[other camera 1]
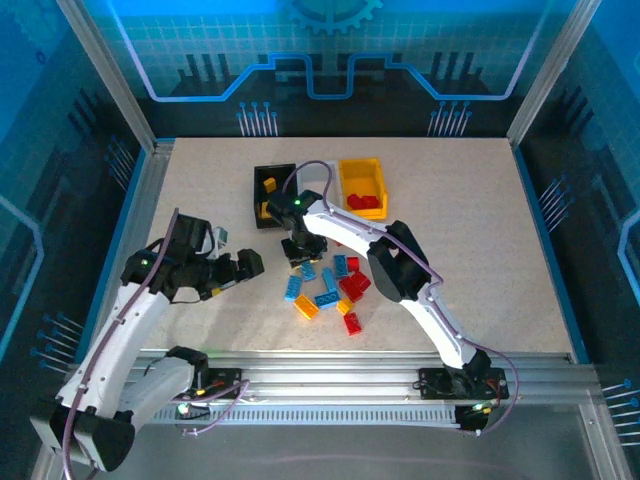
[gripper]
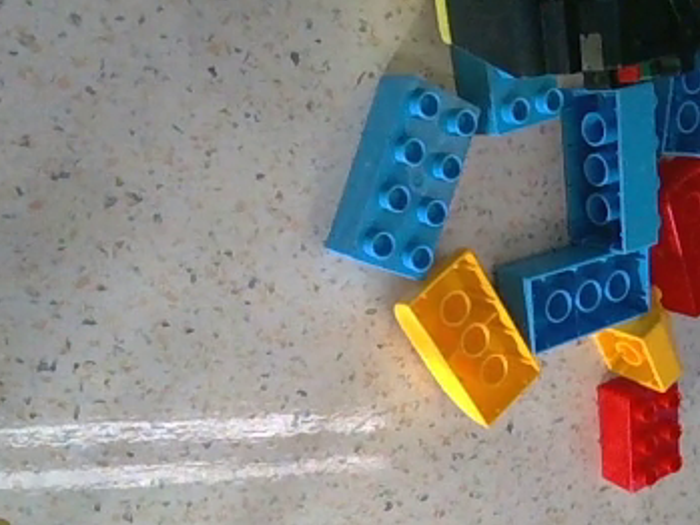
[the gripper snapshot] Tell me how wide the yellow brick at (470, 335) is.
Looks like 1.4 inches.
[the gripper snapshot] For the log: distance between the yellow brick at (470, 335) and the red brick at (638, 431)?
4.4 inches or so.
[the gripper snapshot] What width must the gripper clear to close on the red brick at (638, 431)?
Maybe 1.4 inches.
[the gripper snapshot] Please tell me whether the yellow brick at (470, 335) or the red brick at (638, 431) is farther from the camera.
The red brick sits farther back.
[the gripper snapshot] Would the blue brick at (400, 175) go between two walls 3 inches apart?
Yes.
